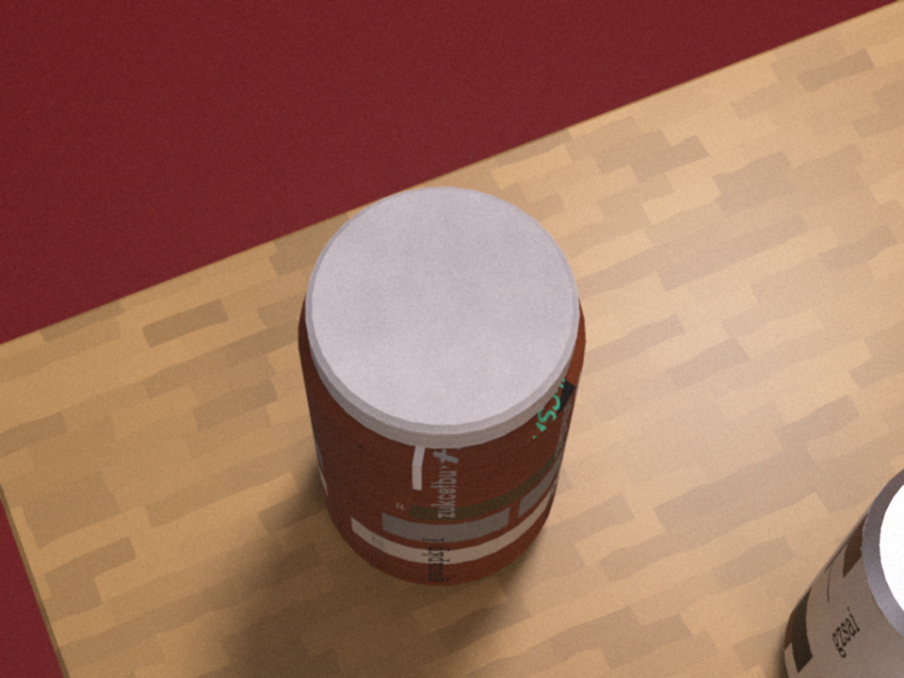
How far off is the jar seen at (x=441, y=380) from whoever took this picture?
0.460 metres

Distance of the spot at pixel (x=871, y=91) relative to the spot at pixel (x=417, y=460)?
0.304 metres

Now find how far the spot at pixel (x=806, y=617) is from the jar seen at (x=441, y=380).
0.163 metres

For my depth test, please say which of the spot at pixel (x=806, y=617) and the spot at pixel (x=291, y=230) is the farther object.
The spot at pixel (x=291, y=230)

